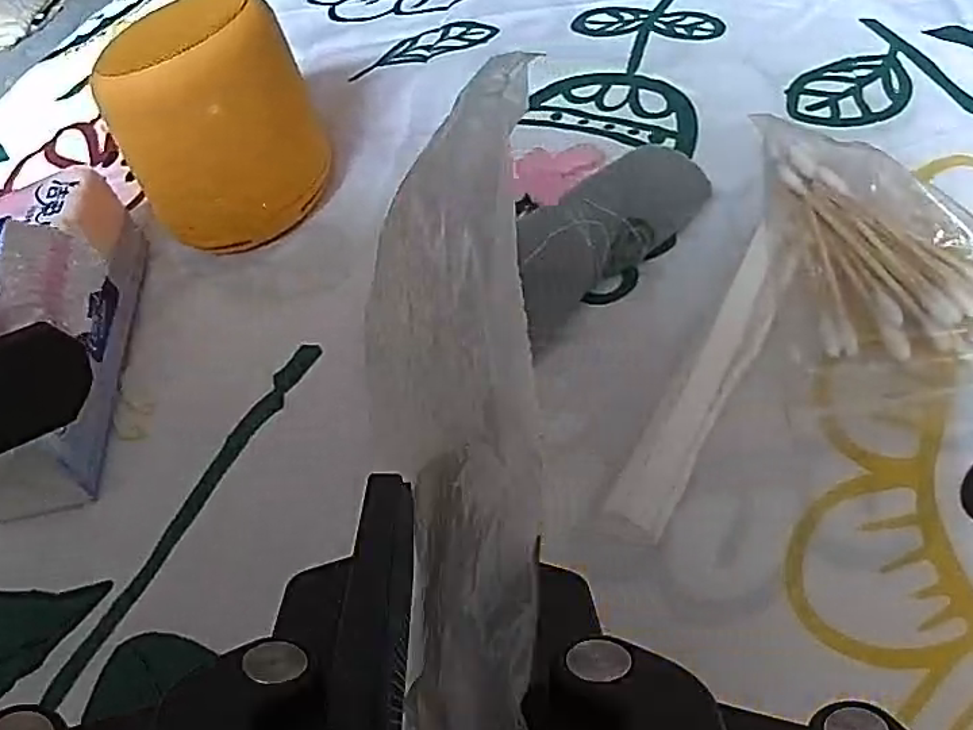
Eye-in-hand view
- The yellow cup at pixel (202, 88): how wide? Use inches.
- about 2.7 in
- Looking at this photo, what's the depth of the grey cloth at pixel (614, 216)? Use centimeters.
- about 22.8 cm
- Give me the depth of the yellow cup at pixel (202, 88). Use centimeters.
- about 25.6 cm
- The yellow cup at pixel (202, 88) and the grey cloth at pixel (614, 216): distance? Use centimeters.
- about 13.6 cm
